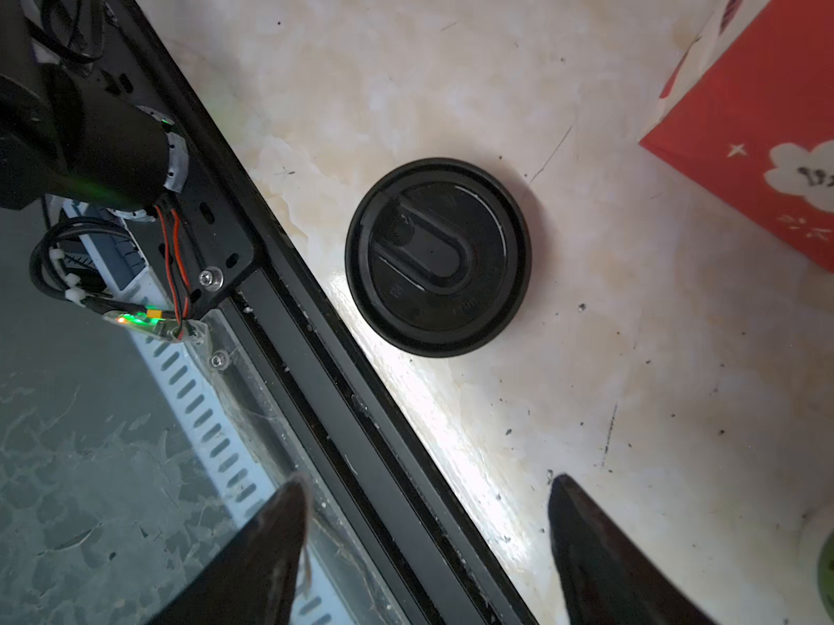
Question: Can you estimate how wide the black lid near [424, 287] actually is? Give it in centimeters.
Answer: approx. 9.4 cm

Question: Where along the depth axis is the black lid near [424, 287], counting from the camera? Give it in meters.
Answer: approx. 0.181 m

